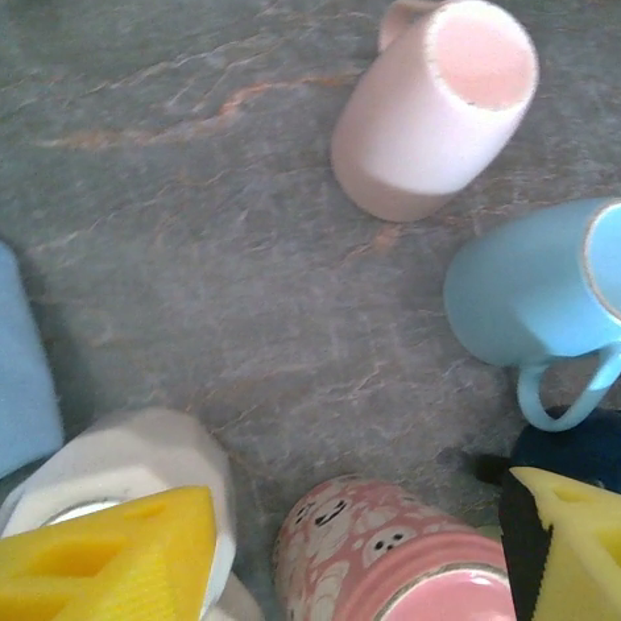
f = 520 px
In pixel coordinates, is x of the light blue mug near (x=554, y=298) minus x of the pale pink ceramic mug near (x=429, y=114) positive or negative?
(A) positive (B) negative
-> A
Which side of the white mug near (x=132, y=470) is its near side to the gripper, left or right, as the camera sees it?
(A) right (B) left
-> A
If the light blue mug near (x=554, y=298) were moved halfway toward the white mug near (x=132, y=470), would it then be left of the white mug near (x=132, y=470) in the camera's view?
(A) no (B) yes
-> A
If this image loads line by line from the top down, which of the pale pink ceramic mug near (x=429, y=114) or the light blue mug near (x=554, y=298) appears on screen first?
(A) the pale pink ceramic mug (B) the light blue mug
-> A
